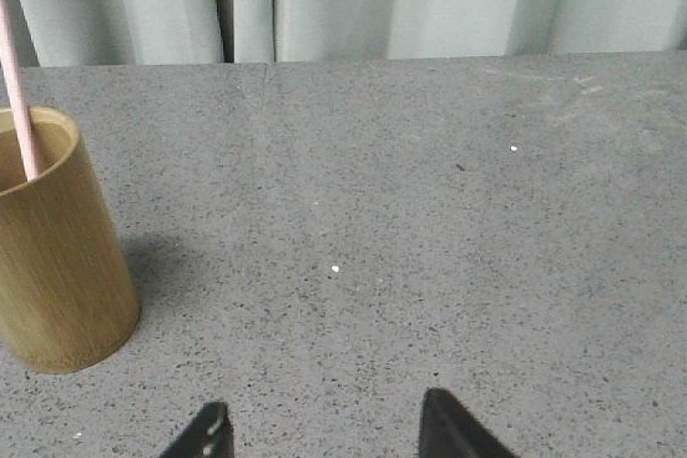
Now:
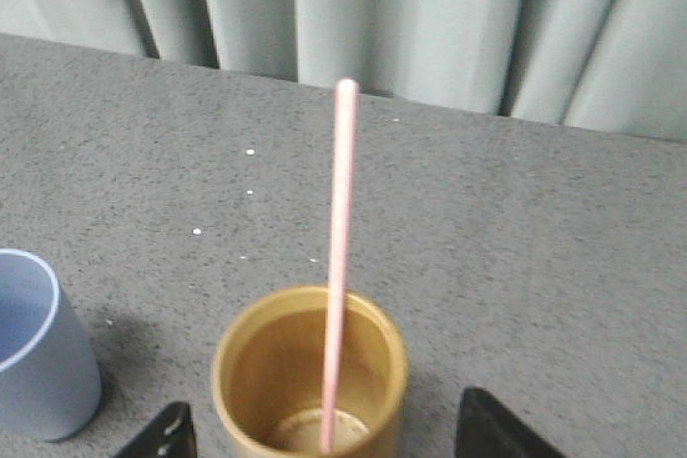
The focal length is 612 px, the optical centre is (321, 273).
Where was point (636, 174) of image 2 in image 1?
[333, 81]
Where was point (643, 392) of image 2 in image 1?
[348, 211]
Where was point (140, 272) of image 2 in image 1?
out of view
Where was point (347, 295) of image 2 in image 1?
[27, 105]
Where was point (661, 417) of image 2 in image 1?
[363, 223]
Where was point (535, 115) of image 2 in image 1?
[250, 57]
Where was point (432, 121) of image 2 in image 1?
[163, 74]
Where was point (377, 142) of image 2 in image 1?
[114, 95]
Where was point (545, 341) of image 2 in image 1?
[269, 196]
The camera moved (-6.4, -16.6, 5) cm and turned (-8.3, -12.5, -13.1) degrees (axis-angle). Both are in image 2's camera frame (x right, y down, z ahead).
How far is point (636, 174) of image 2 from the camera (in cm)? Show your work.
Match in image 1: (333, 81)
Lens distortion: small
With the camera's turn undone = (333, 81) rotated by (8.3, 12.5, 13.1) degrees = (532, -6)
Parallax in y = -6 - 174 = -180 px
Pixels from centre = -6 - 273 = -279 px
Depth = (focal length * move down - pixels from centre * move ahead) / parallax = (612 * (-16.6) - (-279) * 5) / (-180) = (-10159.2 - (-1395)) / (-180) = -8764.2 / (-180) = 48.7 cm
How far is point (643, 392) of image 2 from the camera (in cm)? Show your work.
Match in image 1: (348, 211)
Lens distortion: small
With the camera's turn undone = (348, 211) rotated by (8.3, 12.5, 13.1) degrees = (512, 140)
Parallax in y = 140 - 392 = -252 px
Pixels from centre = 140 - 273 = -133 px
Depth = (focal length * move down - pixels from centre * move ahead) / parallax = (612 * (-16.6) - (-133) * 5) / (-252) = (-10159.2 - (-665)) / (-252) = -9494.2 / (-252) = 37.7 cm
